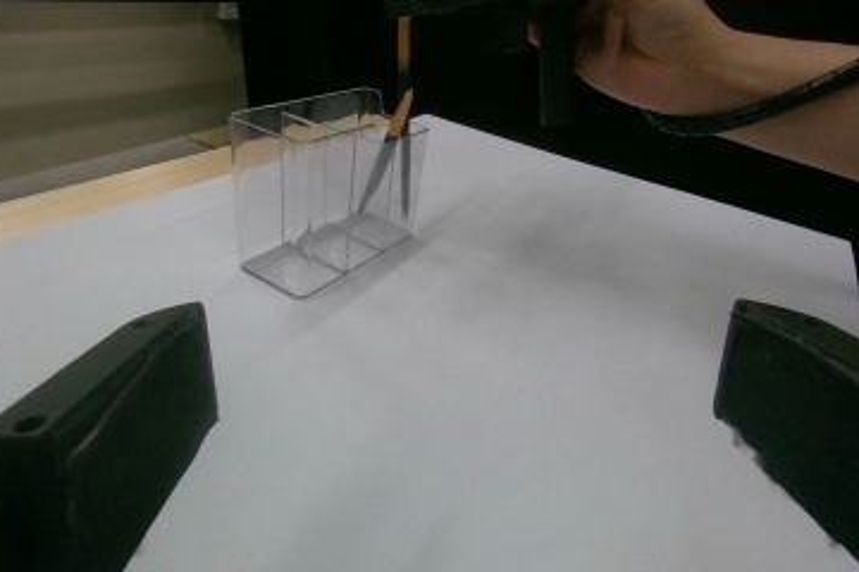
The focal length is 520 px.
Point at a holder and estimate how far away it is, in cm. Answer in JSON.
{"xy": [318, 189], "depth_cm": 29.1}
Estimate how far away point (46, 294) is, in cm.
29.8
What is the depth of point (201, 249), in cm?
35.7
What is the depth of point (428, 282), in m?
0.358
